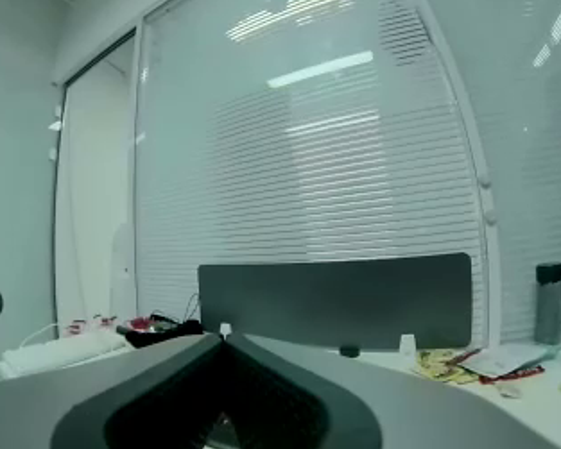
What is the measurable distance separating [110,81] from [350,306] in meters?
1.672

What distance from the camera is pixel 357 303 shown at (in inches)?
27.49

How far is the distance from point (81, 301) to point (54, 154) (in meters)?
1.023

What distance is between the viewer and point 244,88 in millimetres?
897

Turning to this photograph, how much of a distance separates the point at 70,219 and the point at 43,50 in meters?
1.338

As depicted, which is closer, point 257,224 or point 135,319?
point 257,224

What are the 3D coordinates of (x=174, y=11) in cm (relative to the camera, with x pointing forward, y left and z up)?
(107.1, 50.7, 110.0)

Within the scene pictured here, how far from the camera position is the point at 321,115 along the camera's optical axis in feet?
2.605

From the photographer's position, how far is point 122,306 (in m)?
1.071

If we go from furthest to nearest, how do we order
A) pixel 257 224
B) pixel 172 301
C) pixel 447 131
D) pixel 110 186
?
pixel 110 186 > pixel 172 301 > pixel 257 224 > pixel 447 131

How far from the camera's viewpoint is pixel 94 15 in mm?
1297

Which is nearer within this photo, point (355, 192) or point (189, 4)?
point (355, 192)

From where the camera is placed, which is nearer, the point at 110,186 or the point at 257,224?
the point at 257,224

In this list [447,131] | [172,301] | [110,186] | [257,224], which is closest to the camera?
[447,131]

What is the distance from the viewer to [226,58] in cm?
93.5

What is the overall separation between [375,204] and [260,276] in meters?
0.381

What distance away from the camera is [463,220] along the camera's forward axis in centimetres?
64.9

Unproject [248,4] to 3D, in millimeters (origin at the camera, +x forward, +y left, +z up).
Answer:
(912, 101, 913)

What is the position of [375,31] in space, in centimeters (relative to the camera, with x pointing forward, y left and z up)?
(73.5, -32.5, 60.1)

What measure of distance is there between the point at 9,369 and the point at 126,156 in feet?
3.325

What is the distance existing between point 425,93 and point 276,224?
57.5 centimetres

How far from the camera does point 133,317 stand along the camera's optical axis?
1032 mm

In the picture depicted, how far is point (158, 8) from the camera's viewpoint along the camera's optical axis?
1.071 m
